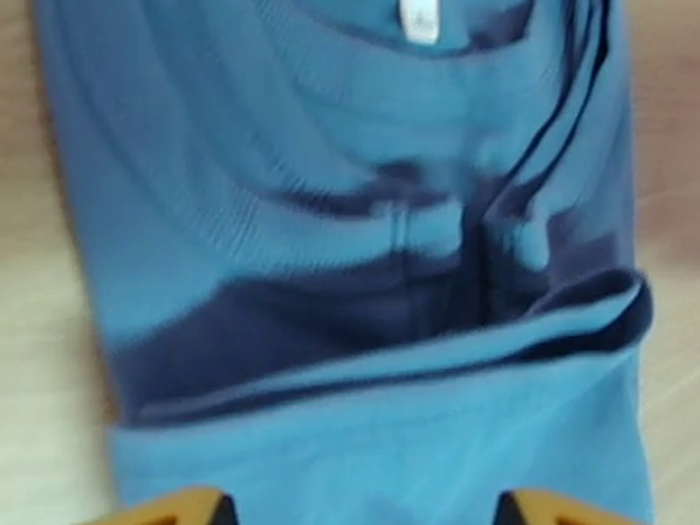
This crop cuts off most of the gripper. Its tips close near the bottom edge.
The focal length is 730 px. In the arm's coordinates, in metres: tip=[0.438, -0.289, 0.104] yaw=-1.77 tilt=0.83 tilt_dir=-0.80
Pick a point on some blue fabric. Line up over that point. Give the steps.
Blue fabric: at (373, 301)
Where the gripper would land: (196, 433)
Error right in the image: about 0.052 m
Error up in the image: about 0.030 m
Image right, in the arm's axes = (cos(yaw), sin(yaw)) = (cos(-1.77), sin(-1.77)) = (-0.198, -0.980)
Image up, in the arm's axes = (-sin(yaw), cos(yaw)) = (0.980, -0.198)
Move = error right * image right + error up * image up = 0.052 * (-0.198, -0.980) + 0.030 * (0.980, -0.198) = (0.019, -0.057) m
New position = tip + move = (0.438, -0.289) + (0.019, -0.057) = (0.457, -0.346) m
Length of the move = sqrt(0.019^2 + (-0.057)^2) = 0.060 m
Lined up already (within 0.02 m)? 0.060 >= 0.02, so no
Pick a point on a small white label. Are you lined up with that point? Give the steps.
Small white label: at (421, 4)
Where the gripper would land: (196, 433)
Error right in the image: about 0.065 m
Error up in the image: about 0.113 m
Image right, in the arm's axes = (cos(yaw), sin(yaw)) = (cos(-1.77), sin(-1.77)) = (-0.198, -0.980)
Image up, in the arm's axes = (-sin(yaw), cos(yaw)) = (0.980, -0.198)
Move = error right * image right + error up * image up = 0.065 * (-0.198, -0.980) + 0.113 * (0.980, -0.198) = (0.098, -0.086) m
New position = tip + move = (0.438, -0.289) + (0.098, -0.086) = (0.536, -0.375) m
Length of the move = sqrt(0.098^2 + (-0.086)^2) = 0.130 m
Lined up (within 0.02 m)? 0.130 >= 0.02, so no
